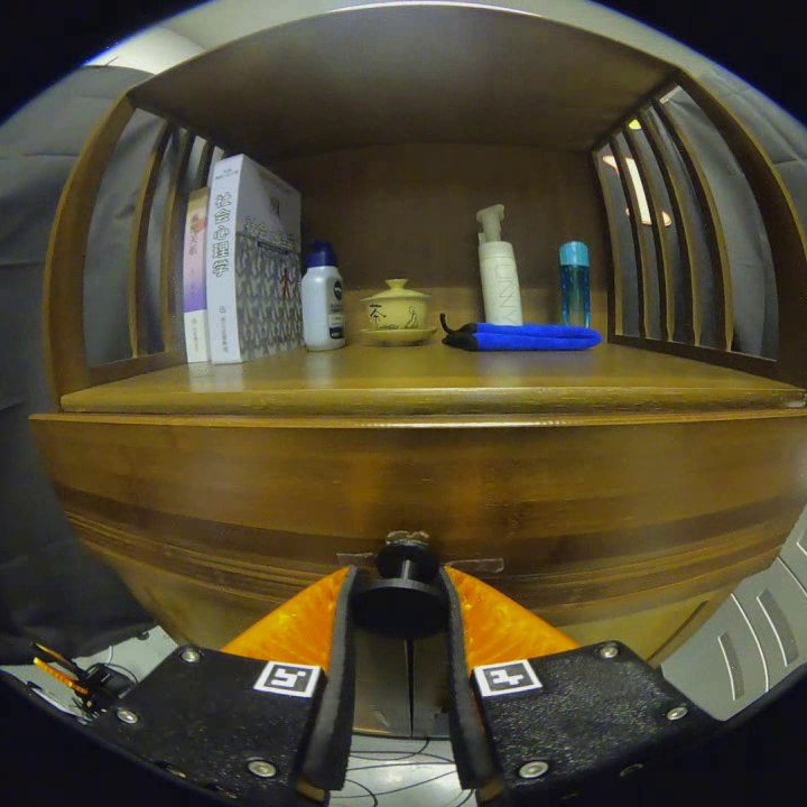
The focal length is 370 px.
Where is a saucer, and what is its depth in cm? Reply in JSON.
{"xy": [399, 339], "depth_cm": 37.5}
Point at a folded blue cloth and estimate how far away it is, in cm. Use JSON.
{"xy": [527, 336], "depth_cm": 31.5}
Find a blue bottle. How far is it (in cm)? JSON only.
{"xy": [574, 284], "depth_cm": 35.6}
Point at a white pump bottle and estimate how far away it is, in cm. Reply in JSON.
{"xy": [497, 269], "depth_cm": 37.3}
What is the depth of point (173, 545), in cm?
18.4
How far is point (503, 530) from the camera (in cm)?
16.5
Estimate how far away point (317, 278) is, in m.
0.347
